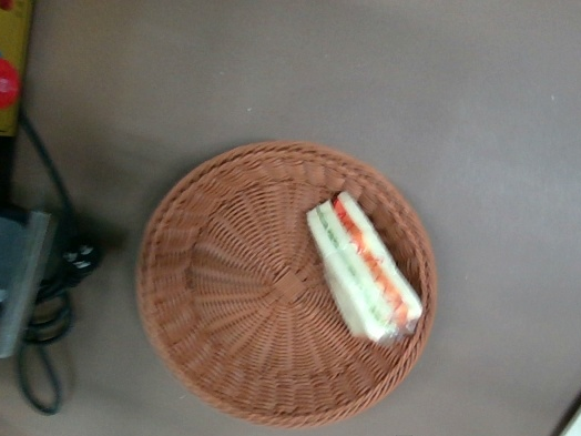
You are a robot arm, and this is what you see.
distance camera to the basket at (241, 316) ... 18.1 in
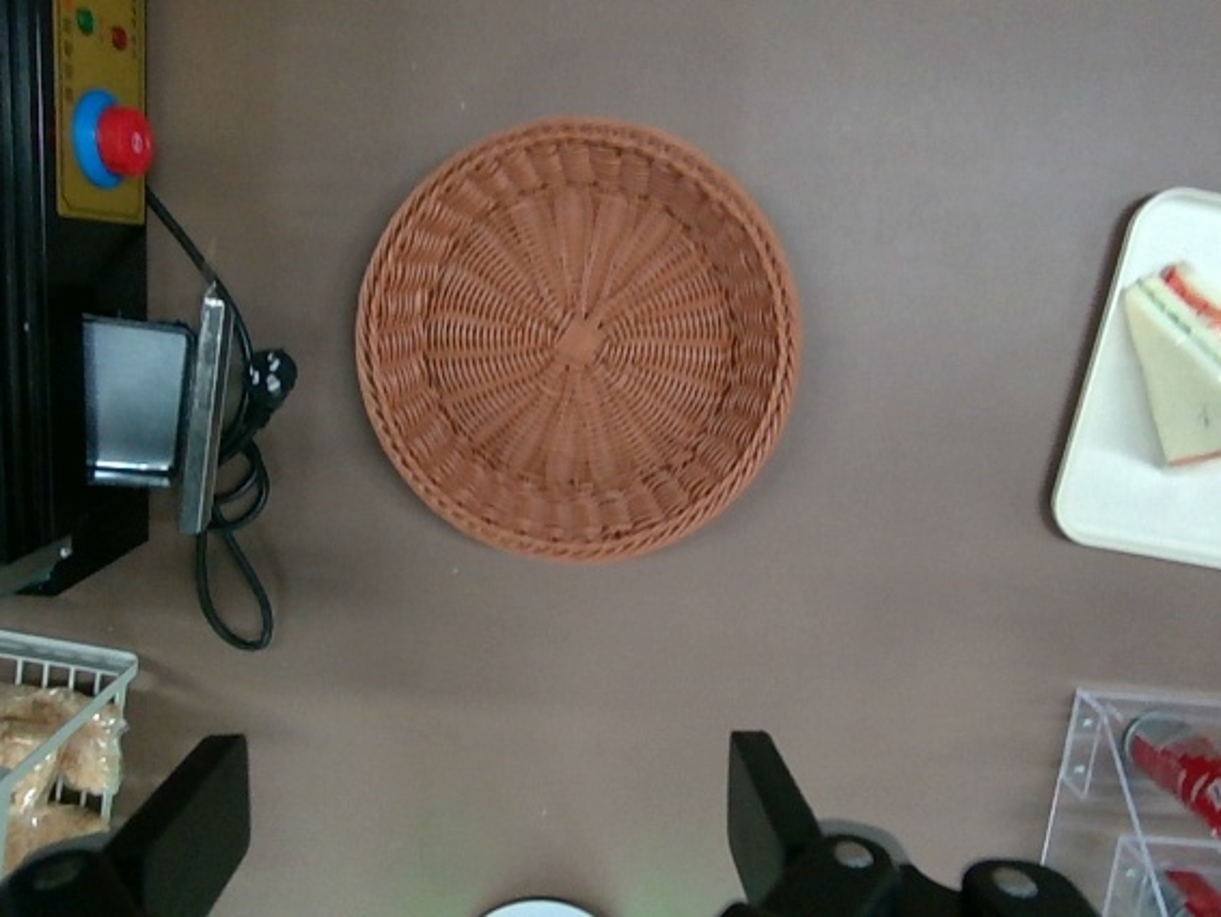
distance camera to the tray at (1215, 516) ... 24.8 in
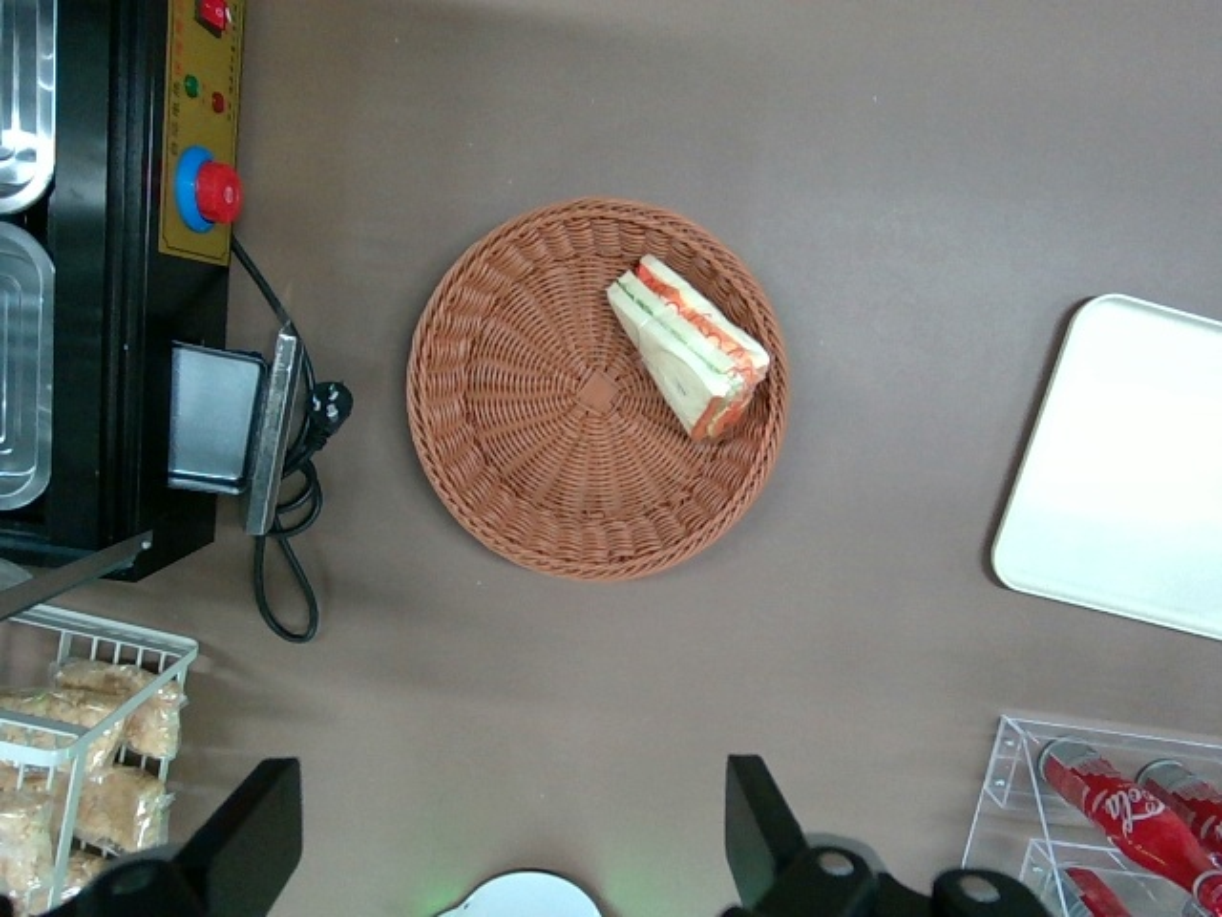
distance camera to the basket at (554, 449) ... 23.9 in
